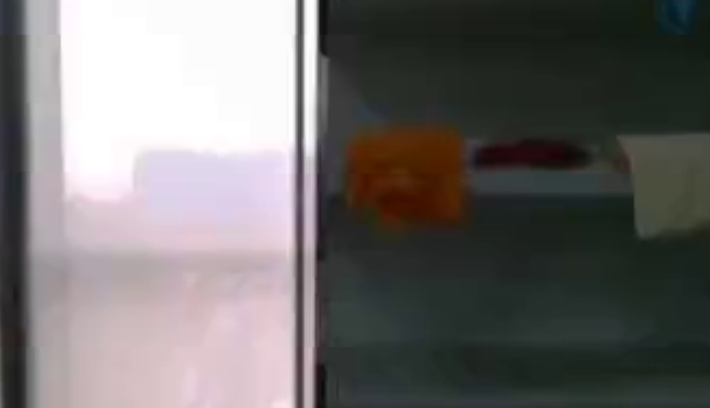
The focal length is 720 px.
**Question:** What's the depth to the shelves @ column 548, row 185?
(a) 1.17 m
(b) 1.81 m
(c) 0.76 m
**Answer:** (a)

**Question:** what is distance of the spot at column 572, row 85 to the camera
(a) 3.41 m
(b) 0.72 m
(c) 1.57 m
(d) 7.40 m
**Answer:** (c)

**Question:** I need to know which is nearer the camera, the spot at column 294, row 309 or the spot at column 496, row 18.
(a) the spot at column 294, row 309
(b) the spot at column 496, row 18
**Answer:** (b)

